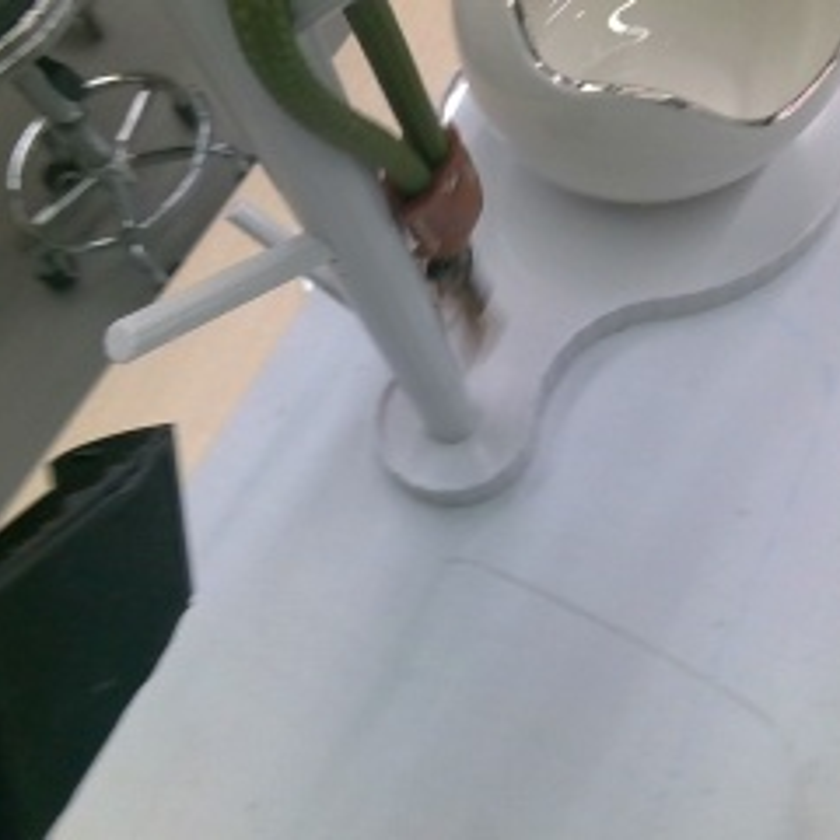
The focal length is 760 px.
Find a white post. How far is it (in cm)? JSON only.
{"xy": [327, 183], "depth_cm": 14.2}
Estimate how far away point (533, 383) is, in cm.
27.3
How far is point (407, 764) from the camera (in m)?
0.244
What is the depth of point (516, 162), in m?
0.313
